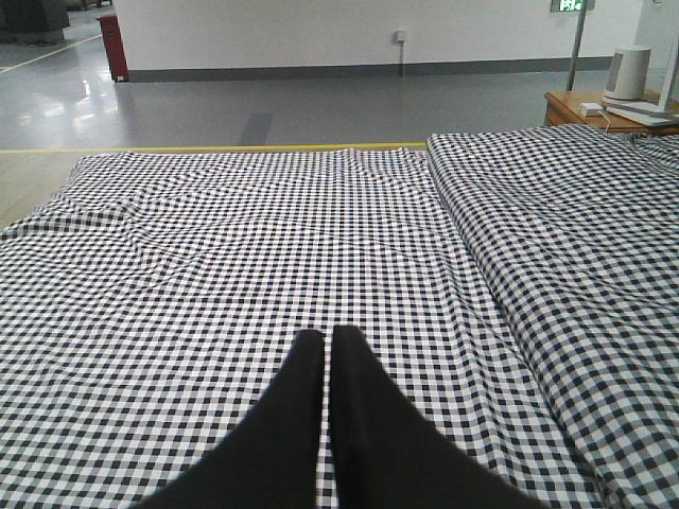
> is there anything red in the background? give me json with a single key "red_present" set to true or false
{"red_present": true}
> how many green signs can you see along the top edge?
just one
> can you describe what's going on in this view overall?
a big black and white checkered cloth is spread over most of the view, with some wrinkles and folds in it, and dark gripper parts poke in at the bottom. behind it there's a shiny grey floor and a white wall. a red object stands at the upper left, and a pale cylinder-shaped thing is near some brown wood at the upper right.
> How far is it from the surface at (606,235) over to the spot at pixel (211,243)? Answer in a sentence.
The actual distance between the surface at (606,235) and the spot at pixel (211,243) is close to 726 mm.
